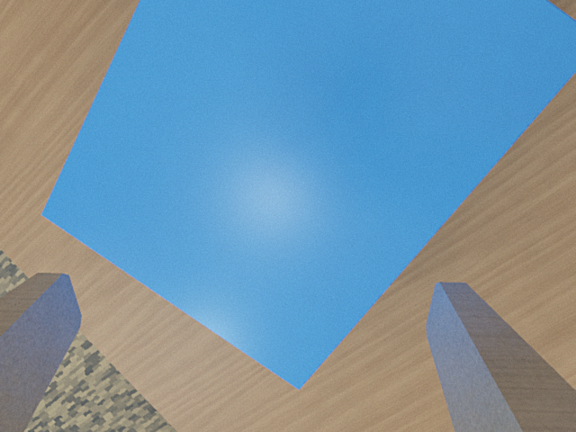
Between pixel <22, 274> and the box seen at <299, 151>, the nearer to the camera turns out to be the box seen at <299, 151>.
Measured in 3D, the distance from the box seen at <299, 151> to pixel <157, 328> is 21.2 centimetres.
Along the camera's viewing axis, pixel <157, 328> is 33.9 centimetres out.
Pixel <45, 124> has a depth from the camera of 30.5 centimetres.
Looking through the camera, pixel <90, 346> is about 153.0 centimetres away.
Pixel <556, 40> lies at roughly 17.5 centimetres from the camera.
